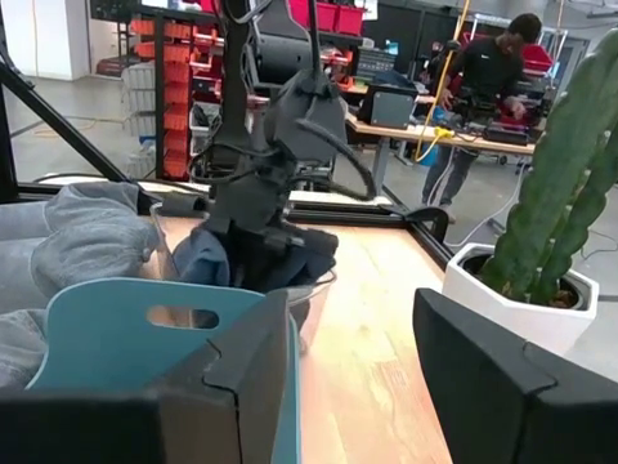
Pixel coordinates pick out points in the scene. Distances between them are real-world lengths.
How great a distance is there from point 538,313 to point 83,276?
432 mm

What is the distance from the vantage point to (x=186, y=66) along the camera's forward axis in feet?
7.929

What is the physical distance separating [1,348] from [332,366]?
305mm

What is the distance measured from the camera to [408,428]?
1.290 ft

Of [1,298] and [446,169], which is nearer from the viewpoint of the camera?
[1,298]

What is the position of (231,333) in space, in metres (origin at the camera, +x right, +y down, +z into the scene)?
(-0.014, 0.019, 0.077)

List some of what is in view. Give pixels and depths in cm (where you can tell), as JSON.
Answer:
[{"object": "teal bin", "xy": [160, 338]}, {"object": "cactus", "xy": [571, 148], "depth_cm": 34.3}, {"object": "person", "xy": [487, 96], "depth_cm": 278.8}, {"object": "dark blue hat", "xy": [204, 259], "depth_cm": 38.8}, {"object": "white pot", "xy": [516, 308], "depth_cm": 35.2}]

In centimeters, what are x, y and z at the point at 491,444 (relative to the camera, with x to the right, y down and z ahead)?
(3.0, 3.5, 6.8)

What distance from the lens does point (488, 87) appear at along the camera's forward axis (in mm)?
2762

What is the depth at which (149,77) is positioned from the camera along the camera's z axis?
255.2 cm

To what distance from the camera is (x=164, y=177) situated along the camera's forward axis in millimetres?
2791

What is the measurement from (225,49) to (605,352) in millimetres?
2350

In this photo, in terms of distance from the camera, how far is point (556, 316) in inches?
13.80

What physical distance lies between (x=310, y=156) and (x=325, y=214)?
0.474 m

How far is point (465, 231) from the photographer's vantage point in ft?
10.099

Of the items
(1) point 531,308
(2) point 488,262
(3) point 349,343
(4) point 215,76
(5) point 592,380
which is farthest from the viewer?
(4) point 215,76

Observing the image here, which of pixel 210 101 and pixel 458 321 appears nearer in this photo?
pixel 458 321

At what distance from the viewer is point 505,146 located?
2.517 m
